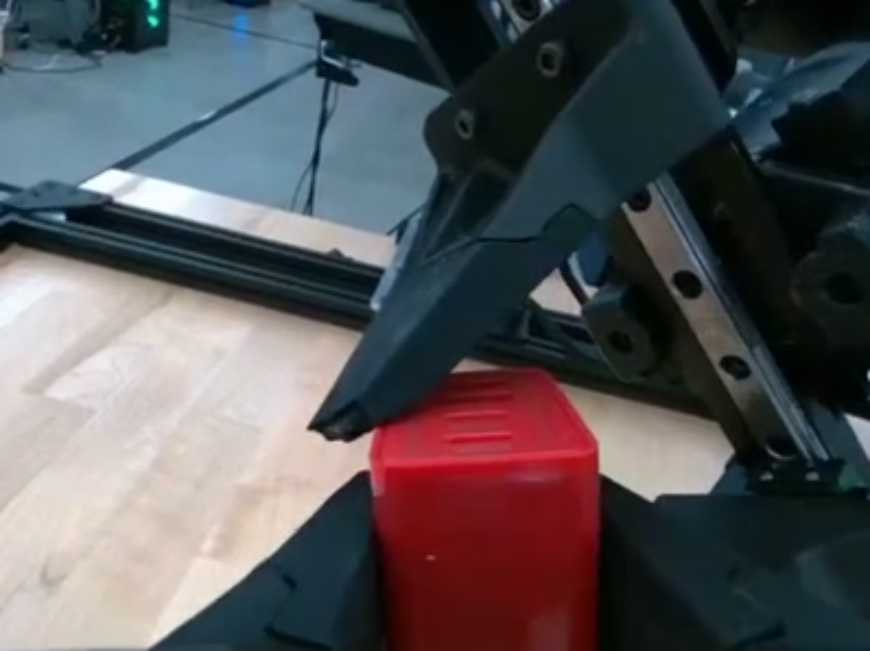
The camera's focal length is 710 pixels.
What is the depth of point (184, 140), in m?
3.127
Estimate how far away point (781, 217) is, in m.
0.128
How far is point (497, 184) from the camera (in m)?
0.135
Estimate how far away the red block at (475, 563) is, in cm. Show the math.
Real size ≈ 2.5 cm
Endpoints: (383, 563), (595, 563)
Apparent size = 595 − 383 = 212 px
Depth = focal length × real size ÷ apparent size = 710 × 2.5 ÷ 212 = 8.4 cm
